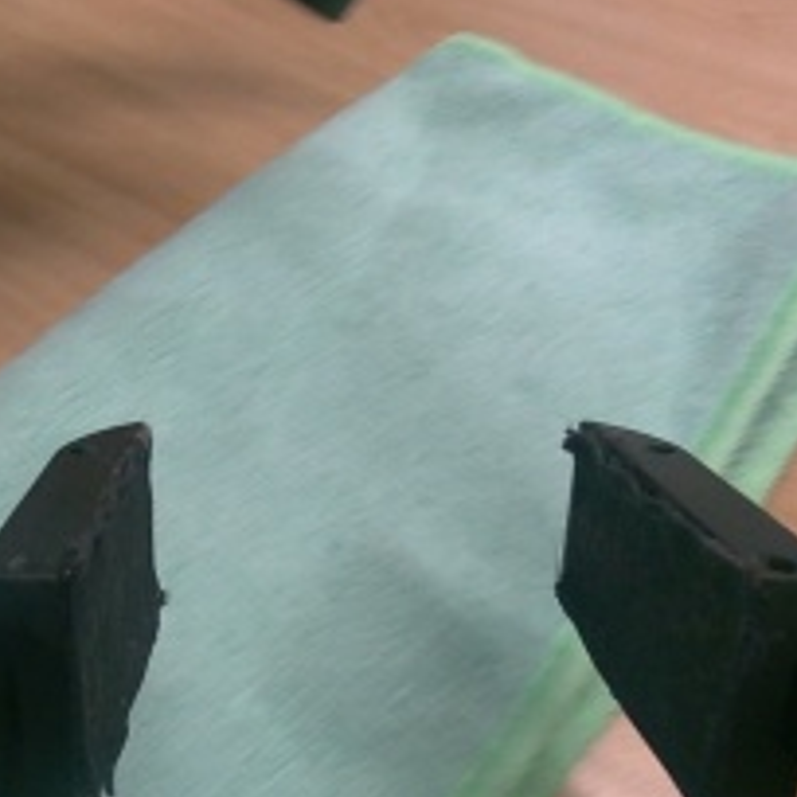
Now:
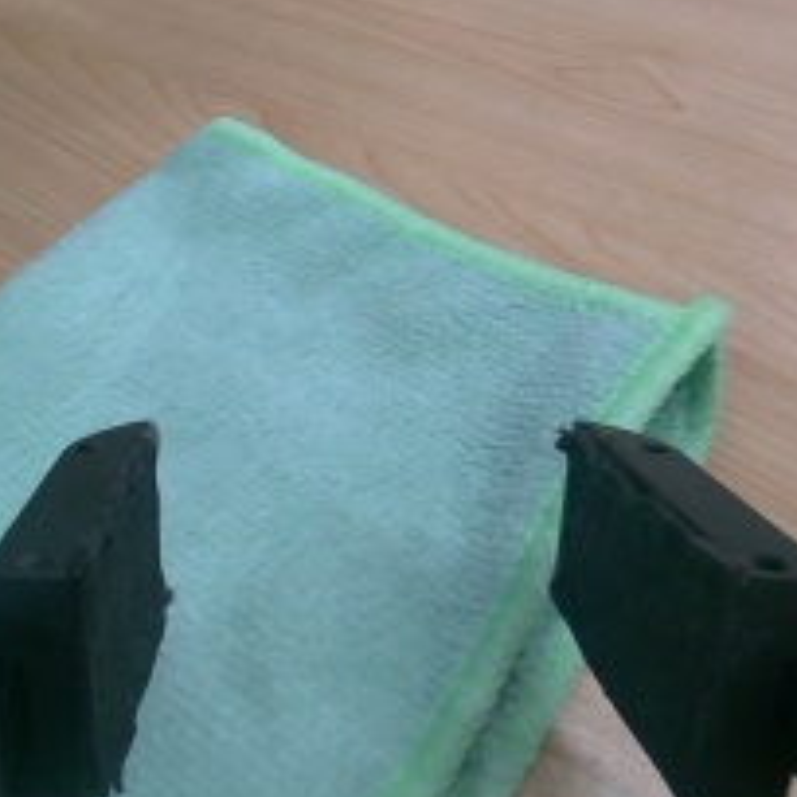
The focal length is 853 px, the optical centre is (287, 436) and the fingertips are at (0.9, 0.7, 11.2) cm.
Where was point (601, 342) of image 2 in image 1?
out of view
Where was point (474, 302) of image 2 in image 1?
[693, 176]
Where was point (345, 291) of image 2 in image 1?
[577, 167]
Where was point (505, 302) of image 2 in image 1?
[722, 176]
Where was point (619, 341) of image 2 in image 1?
out of view
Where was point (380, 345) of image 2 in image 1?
[613, 207]
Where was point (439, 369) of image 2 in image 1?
[664, 225]
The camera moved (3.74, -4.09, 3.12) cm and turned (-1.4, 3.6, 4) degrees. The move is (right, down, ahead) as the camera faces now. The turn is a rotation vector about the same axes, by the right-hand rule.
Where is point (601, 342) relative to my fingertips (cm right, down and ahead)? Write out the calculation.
In image 1: out of view, so can't triangulate
Depth by eye ~ 13.6 cm
Right of the camera = (x - centre x) * depth / focal length = (601 - 287) * 13.6 / 853 = 5.0 cm
Down from the camera = (y - centre y) * depth / focal length = (342 - 436) * 13.6 / 853 = -1.5 cm
Offset = (right, down, depth) - fingertips = (5.0, -1.5, 13.6) - (0.9, 0.7, 11.2) = (4.1, -2.2, 2.4) cm
Is that point where the fingertips would close? no
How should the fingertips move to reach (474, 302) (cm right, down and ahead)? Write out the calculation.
In image 1: (693, 176)
Lens distortion: small
Corrected for the turn = (693, 176) rotated by (1.4, -3.6, -4) degrees = (613, 135)
Shift in y = 135 - 302 = -167 px
Pixels from centre = 135 - 436 = -301 px
Depth = (focal length * move down - pixels from centre * move ahead) / shift = (853 * (-4.09) - (-301) * 3.12) / (-167) = (-3488.77 - (-939.12)) / (-167) = -2549.65 / (-167) = 15.3 cm
Right of the camera = (x - centre x) * depth / focal length = (474 - 287) * 15.3 / 853 = 3.4 cm
Down from the camera = (y - centre y) * depth / focal length = (302 - 436) * 15.3 / 853 = -2.4 cm
Offset = (right, down, depth) - fingertips = (3.4, -2.4, 15.3) - (0.9, 0.7, 11.2) = (2.5, -3.1, 4.1) cm
Is that point where the fingertips would close? no
